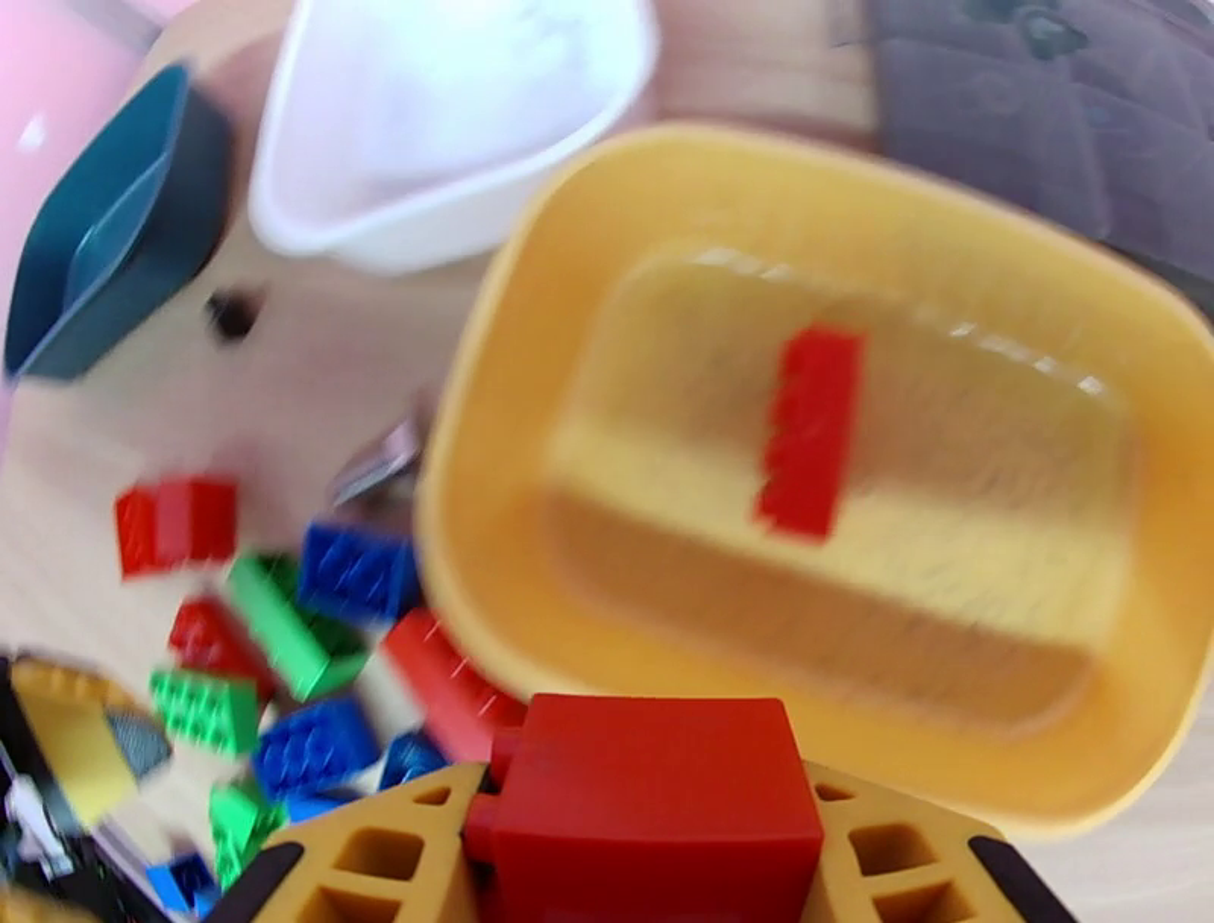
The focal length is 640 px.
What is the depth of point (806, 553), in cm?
20.7
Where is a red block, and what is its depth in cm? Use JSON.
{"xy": [638, 809], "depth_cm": 6.7}
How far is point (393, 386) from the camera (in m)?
0.251
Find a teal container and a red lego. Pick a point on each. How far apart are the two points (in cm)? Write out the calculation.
Teal container: pixel (128, 225), depth ~ 32.0 cm
Red lego: pixel (820, 372), depth ~ 18.0 cm
Offset across the image ~ 44.9 cm
Depth offset = 32.0 - 18.0 = 14.0 cm
Distance = sqrt(offset across the image**2 + depth offset**2) = sqrt(44.9**2 + 14.0**2) = 47.0 cm
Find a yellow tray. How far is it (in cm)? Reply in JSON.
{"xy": [988, 648], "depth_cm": 18.9}
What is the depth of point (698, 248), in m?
0.218
